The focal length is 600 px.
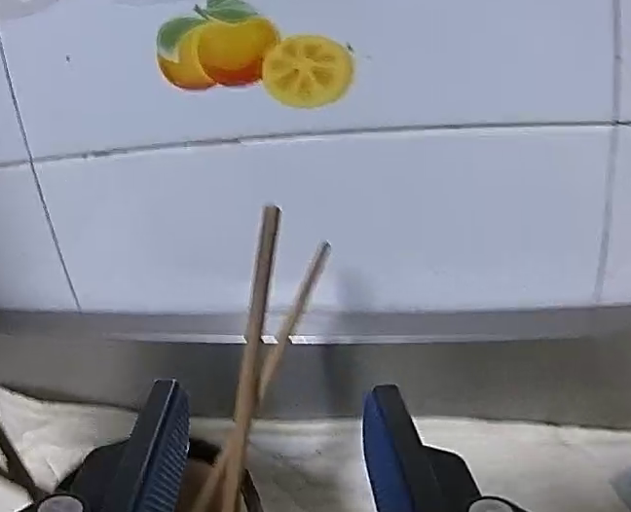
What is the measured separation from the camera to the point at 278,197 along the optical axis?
32.0 cm

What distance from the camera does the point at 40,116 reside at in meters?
0.32

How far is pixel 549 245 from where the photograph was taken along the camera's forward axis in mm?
311

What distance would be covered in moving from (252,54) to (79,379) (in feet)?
0.80

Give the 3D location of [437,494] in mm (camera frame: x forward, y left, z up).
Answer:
(86, -19, -37)

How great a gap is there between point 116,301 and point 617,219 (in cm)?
30.9

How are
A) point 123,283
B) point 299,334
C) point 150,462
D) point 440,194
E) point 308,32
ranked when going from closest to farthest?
point 150,462
point 308,32
point 440,194
point 299,334
point 123,283

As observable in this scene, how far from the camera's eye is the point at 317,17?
0.881ft

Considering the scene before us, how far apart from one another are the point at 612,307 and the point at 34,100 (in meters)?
0.36

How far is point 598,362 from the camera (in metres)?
0.31

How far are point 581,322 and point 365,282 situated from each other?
0.13 metres

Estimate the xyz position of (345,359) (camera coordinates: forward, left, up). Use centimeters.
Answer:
(33.5, -1.7, -5.9)

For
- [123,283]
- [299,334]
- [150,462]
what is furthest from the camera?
[123,283]

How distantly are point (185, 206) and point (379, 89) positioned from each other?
0.13 metres

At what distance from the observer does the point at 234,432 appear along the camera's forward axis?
25.6 cm

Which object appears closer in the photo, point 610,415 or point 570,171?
point 570,171

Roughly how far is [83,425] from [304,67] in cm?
28.5

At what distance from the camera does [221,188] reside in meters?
0.32

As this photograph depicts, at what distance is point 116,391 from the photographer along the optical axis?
0.38 metres

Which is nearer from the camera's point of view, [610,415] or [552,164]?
[552,164]

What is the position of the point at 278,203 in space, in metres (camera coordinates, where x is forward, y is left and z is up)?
(0.323, 0.020, 0.028)

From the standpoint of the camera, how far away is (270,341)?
337mm
